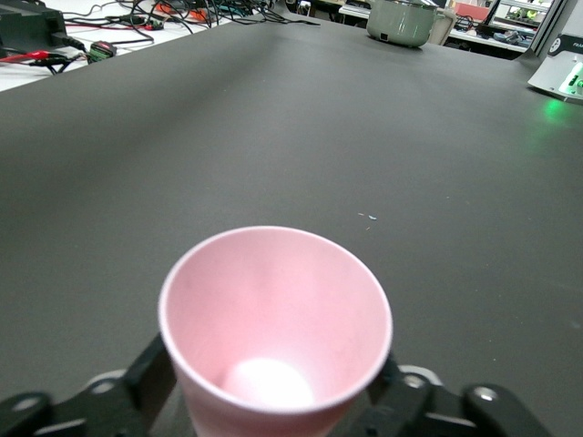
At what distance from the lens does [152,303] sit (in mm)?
202

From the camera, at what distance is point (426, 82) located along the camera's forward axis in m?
0.834

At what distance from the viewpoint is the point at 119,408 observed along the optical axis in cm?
9.9

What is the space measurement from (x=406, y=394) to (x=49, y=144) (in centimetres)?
36.5

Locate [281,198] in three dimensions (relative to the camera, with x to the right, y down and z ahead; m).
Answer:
(-0.011, -0.022, 0.317)

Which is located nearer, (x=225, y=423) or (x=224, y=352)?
(x=225, y=423)

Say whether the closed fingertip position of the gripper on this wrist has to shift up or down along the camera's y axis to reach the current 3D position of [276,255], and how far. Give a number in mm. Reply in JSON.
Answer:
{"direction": "up", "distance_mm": 49}

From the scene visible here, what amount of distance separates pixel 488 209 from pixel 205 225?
28.5cm

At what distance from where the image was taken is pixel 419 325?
22.2cm

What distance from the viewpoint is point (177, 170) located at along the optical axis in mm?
326

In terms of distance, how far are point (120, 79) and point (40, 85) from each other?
10.0cm

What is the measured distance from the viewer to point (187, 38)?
0.791m

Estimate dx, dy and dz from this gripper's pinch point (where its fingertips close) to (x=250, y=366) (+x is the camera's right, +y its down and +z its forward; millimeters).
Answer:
(-12, 10, 12)

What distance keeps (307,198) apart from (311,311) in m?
0.177

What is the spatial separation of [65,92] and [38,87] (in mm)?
31

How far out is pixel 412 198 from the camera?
14.00 inches

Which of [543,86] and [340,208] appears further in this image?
[543,86]

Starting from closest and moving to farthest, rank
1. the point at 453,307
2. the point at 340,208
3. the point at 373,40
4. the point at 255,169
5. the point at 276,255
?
the point at 276,255 → the point at 453,307 → the point at 340,208 → the point at 255,169 → the point at 373,40

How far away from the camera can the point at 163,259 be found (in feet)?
0.761

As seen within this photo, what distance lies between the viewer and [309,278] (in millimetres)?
149

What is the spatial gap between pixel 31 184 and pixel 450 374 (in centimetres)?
32.4

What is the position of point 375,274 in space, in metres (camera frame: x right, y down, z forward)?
(0.058, 0.037, 0.254)

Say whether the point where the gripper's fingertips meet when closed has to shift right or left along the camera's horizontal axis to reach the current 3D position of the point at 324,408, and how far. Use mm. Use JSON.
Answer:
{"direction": "right", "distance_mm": 18}

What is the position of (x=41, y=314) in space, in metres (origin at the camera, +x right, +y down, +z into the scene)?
(-0.134, 0.049, 0.185)

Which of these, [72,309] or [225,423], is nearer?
[225,423]

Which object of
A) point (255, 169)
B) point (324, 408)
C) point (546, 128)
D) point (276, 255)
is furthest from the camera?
point (546, 128)

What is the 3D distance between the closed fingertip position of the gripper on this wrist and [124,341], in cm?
7.9
